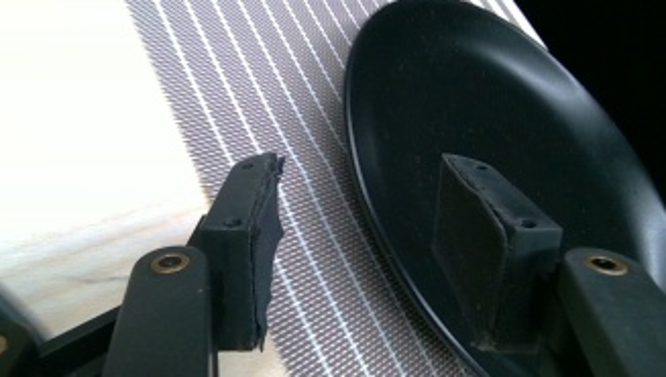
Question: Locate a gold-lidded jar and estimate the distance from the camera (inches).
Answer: I don't see any gold-lidded jar in this image.

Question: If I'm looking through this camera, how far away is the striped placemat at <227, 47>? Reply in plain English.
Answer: Somewhere near 7.1 in.

